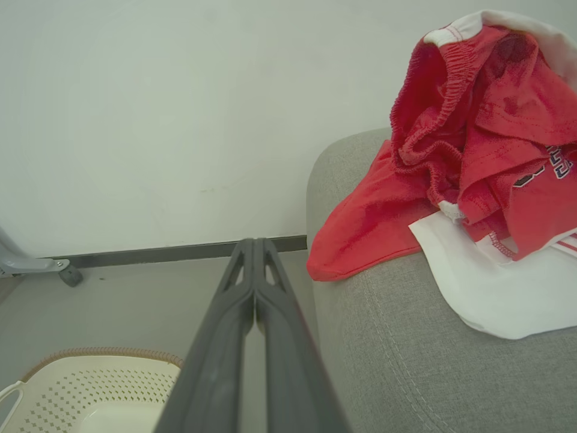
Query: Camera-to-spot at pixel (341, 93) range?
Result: 0.57 meters
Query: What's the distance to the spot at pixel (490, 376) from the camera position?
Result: 0.19 meters
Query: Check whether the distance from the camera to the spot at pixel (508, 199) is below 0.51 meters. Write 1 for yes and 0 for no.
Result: 1
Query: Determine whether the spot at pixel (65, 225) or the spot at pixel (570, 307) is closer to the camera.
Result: The spot at pixel (570, 307)
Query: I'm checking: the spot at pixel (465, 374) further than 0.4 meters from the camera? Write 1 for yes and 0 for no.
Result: 0
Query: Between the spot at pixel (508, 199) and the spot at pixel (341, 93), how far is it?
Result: 0.41 meters
